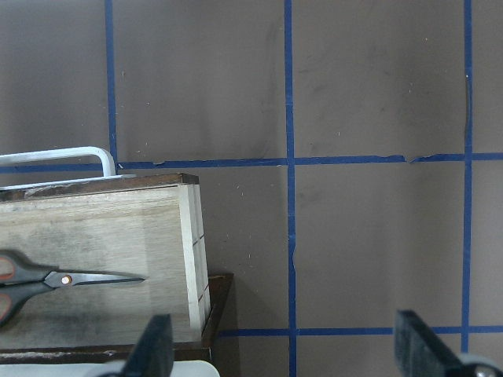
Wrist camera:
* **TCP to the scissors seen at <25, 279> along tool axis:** 0.216 meters.
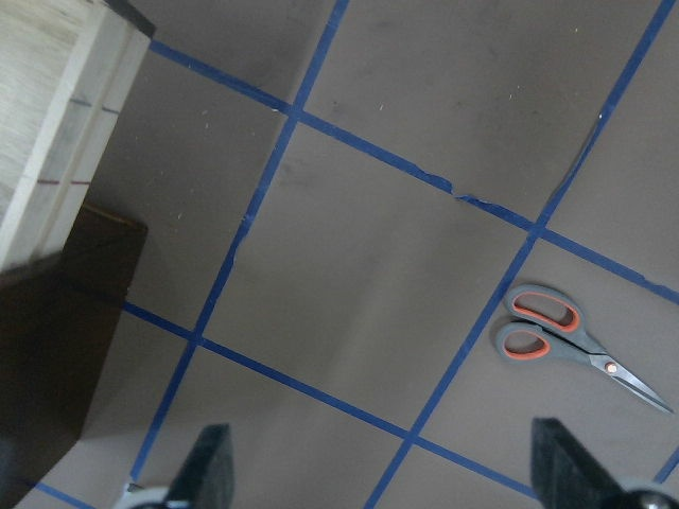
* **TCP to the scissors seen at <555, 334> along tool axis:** 0.297 meters.
